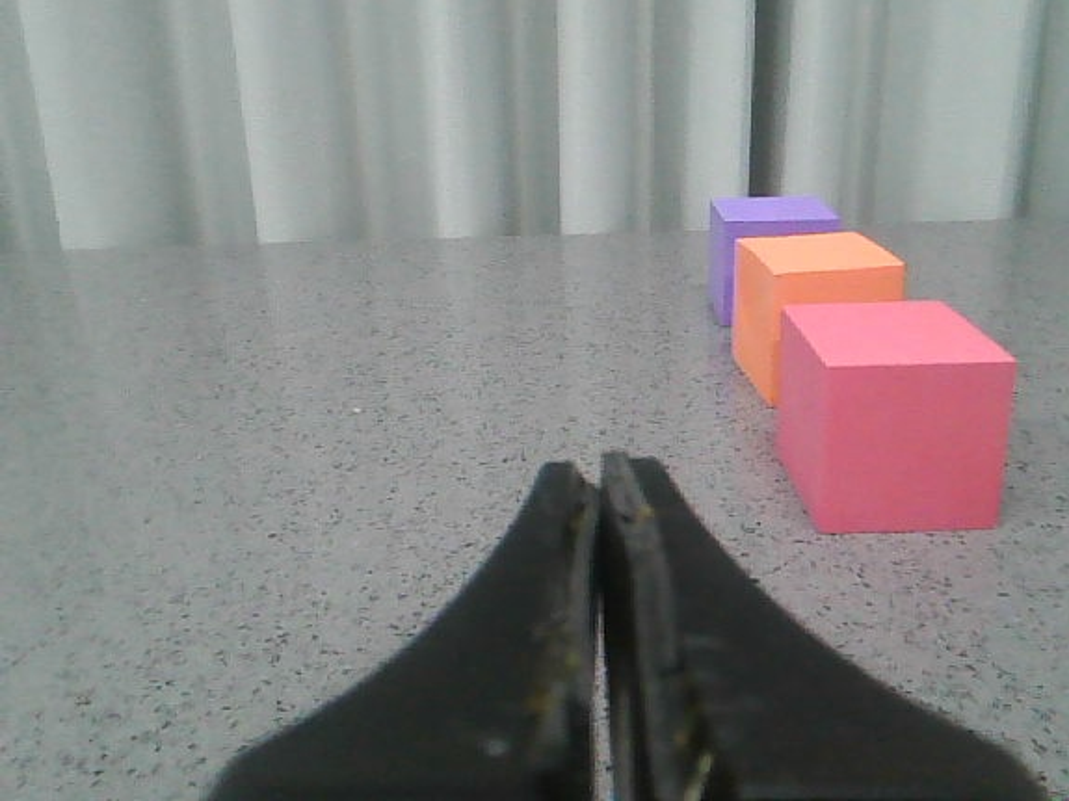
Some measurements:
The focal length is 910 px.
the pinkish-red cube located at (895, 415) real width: 7.9 centimeters
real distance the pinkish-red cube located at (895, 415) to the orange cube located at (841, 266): 11.1 centimeters
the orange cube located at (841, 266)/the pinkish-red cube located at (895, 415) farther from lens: the orange cube
